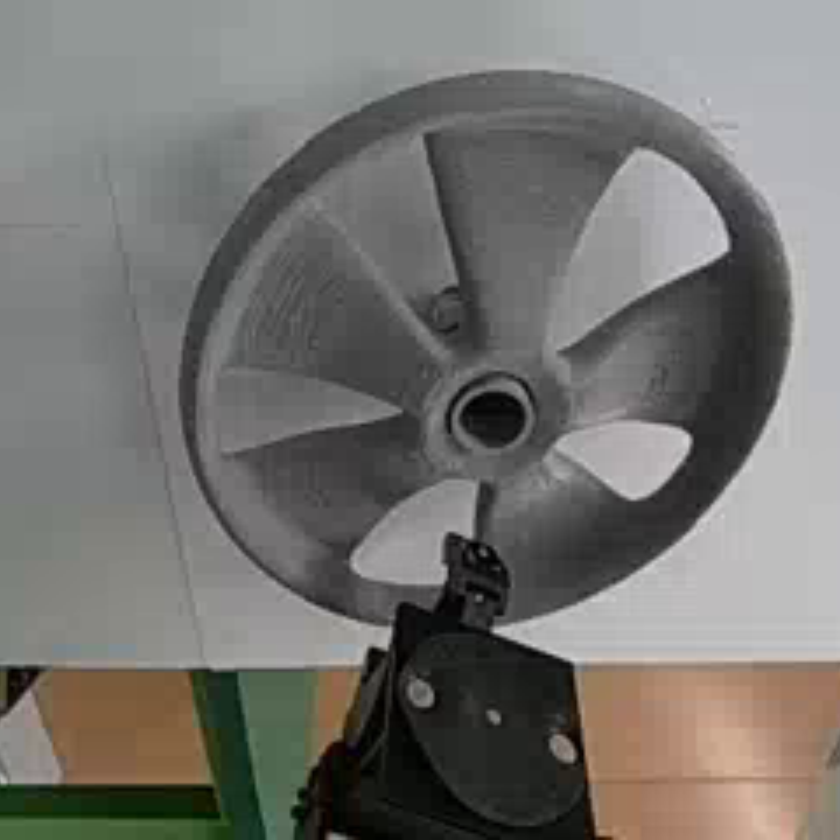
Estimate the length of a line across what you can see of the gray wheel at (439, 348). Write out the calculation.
Real span ≈ 26.3 cm
Edges: (187, 348), (785, 348)
Span in pixels = 785 - 187 = 598 px
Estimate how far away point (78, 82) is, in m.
0.393
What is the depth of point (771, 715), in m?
1.246
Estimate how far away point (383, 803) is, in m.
0.257
